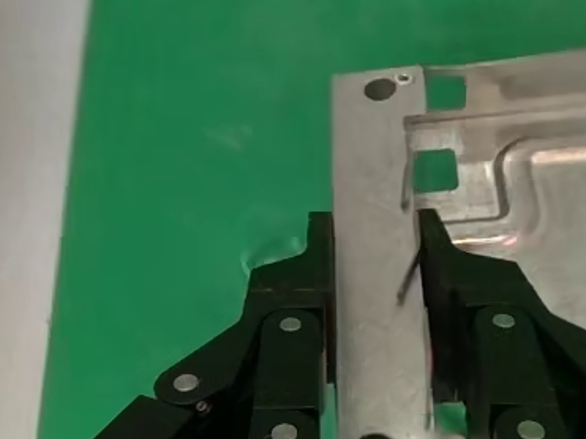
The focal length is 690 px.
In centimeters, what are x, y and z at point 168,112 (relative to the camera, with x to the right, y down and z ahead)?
(-4.6, -4.0, 25.9)

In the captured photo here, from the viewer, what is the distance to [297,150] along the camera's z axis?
234mm

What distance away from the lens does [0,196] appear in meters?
0.450

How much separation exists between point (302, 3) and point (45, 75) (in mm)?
274

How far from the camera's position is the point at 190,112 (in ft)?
0.838

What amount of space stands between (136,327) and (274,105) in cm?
9.0

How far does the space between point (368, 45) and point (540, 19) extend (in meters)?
0.057

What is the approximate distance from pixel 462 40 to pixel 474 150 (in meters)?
0.051

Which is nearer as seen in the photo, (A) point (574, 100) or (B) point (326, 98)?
(A) point (574, 100)

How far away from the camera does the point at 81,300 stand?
24.9 cm

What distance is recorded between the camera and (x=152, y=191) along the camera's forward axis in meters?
0.251

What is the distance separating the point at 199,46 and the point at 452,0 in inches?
3.77

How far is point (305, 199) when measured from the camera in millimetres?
227

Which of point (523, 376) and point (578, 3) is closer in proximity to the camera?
point (523, 376)

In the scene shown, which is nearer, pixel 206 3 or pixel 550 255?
pixel 550 255

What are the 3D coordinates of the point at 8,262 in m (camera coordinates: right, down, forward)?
(-0.174, 0.027, 0.431)

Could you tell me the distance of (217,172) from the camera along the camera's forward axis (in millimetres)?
243

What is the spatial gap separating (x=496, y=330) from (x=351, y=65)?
0.463ft

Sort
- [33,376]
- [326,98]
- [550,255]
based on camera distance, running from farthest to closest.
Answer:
[33,376] > [326,98] > [550,255]

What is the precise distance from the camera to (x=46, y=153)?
0.446 metres

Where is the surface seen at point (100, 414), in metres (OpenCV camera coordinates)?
(-0.064, 0.065, 0.233)

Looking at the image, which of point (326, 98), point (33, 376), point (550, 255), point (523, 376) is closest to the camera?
point (523, 376)

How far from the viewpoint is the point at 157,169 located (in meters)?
0.253
